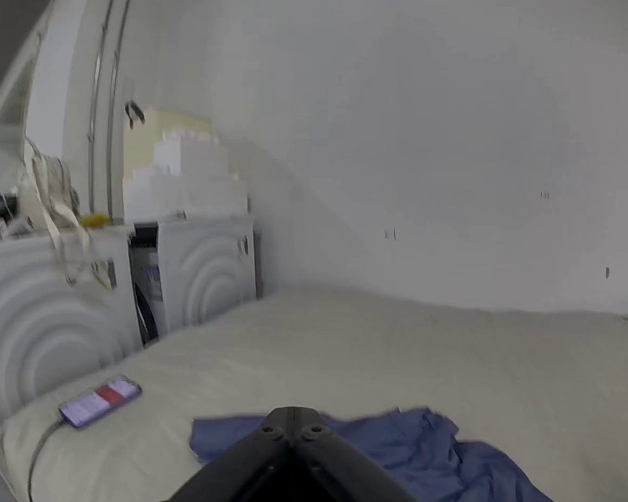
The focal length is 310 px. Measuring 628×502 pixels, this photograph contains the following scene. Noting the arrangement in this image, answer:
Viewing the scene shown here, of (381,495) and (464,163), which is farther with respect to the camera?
(464,163)

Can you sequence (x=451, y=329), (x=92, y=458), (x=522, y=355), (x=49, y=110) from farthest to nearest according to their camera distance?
1. (x=49, y=110)
2. (x=451, y=329)
3. (x=522, y=355)
4. (x=92, y=458)

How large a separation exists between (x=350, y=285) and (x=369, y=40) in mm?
1125

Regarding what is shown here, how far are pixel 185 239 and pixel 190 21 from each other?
5.282 feet

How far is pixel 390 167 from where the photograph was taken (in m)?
1.217

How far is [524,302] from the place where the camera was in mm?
1049

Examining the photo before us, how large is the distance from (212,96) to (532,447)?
189.4 cm

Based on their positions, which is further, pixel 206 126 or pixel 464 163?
pixel 206 126

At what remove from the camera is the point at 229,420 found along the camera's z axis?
0.437 metres

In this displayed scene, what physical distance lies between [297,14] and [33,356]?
5.724 ft

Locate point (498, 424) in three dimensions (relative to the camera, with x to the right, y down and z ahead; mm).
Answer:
(324, 288, 406)

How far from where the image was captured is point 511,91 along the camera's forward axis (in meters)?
0.972

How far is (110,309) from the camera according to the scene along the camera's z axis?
0.681m

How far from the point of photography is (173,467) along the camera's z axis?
32.2 cm

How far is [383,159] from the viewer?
4.016 ft

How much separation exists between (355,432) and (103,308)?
0.678 meters

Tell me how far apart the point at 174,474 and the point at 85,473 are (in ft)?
0.458

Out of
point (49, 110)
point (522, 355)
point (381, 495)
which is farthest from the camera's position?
point (49, 110)

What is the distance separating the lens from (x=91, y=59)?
120.9 centimetres

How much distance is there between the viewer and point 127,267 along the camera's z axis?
0.750 meters

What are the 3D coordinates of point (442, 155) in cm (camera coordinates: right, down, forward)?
(51.5, -38.9, 112.7)

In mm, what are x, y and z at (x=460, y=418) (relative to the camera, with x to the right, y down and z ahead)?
(260, 283, 436)
